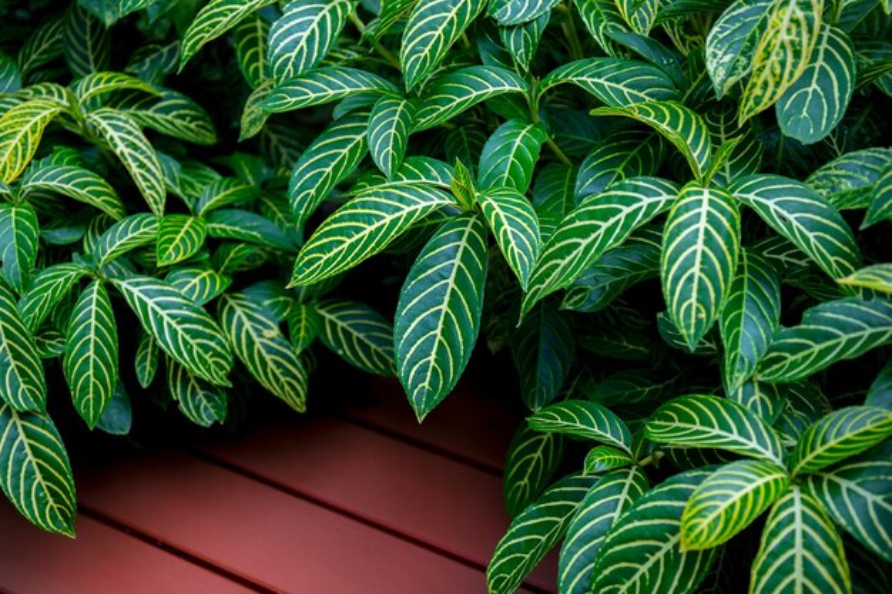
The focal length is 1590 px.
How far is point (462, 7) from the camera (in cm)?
151.5
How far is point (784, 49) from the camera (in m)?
1.361
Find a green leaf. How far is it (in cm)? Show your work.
Pixel: (441, 312)
Edge pixels: (419, 420), (465, 215)
Span in the image = √((465 - 419)² + (420 - 215)²) = 210 px
Physical span ≈ 19.0 cm
Depth = focal length × physical span / span in the image = 1590 × 19.0 / 210 = 143.9 cm
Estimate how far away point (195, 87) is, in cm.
193.0
